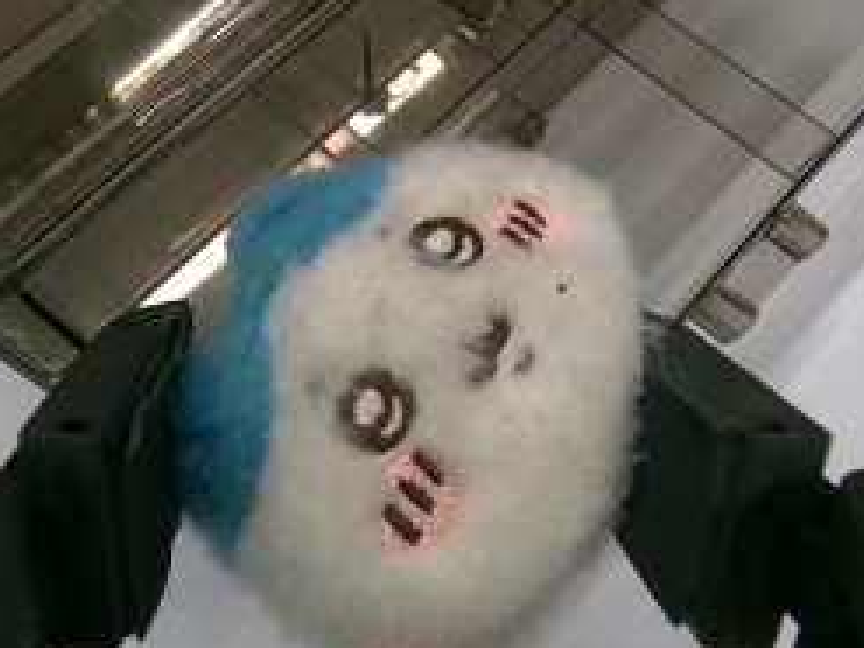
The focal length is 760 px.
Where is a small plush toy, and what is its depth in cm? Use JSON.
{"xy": [407, 390], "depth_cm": 6.8}
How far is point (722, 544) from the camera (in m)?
0.072
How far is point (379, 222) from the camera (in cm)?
7.5
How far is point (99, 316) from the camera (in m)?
0.130
